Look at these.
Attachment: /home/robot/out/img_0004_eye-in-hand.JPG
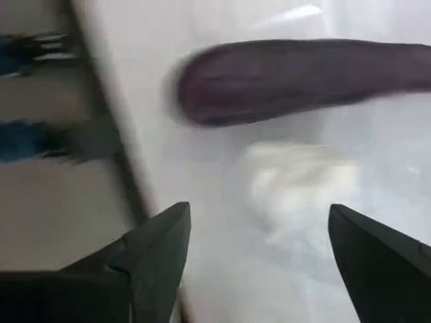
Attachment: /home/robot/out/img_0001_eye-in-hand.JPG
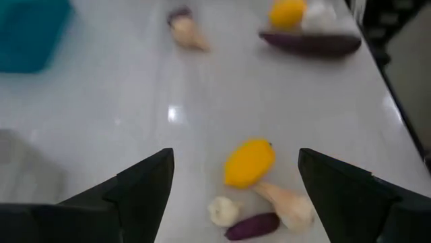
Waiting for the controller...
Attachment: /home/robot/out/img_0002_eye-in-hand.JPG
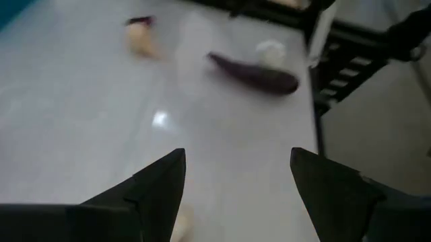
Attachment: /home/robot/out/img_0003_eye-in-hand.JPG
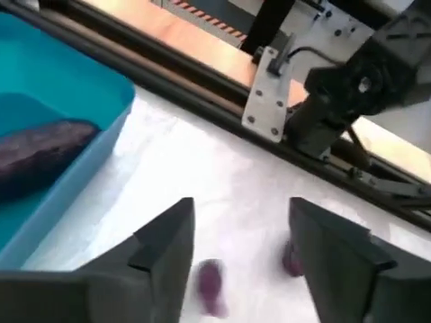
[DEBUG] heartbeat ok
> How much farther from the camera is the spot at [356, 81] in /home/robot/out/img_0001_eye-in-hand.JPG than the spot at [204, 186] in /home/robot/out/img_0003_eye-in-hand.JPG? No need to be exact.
8 centimetres
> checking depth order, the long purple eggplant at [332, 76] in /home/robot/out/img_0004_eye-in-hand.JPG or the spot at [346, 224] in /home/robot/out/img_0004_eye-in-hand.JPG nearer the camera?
the spot at [346, 224] in /home/robot/out/img_0004_eye-in-hand.JPG
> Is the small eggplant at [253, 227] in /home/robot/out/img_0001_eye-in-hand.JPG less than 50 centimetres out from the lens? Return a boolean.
true
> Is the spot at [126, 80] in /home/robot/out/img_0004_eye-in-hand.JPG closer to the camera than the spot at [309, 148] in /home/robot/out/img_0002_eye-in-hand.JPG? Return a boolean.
true
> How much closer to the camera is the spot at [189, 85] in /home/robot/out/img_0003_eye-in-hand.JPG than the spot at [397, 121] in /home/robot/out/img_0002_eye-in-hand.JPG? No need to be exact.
113 centimetres
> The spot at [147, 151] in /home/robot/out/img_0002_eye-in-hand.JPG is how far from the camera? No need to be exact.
about 30 centimetres
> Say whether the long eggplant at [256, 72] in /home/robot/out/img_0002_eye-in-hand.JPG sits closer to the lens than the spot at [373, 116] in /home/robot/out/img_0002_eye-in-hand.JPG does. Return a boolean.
true
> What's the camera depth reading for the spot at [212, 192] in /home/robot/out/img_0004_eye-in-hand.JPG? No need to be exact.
about 19 centimetres
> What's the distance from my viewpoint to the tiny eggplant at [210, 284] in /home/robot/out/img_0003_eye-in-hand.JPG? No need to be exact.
about 22 centimetres
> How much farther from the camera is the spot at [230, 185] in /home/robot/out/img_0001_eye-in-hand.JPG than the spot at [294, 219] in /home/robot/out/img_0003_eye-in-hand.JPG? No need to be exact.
14 centimetres
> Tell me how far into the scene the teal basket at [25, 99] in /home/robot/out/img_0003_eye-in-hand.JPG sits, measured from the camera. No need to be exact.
about 25 centimetres
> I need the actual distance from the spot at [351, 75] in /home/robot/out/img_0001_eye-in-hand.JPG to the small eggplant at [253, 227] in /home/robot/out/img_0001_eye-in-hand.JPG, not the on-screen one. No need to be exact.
about 29 centimetres
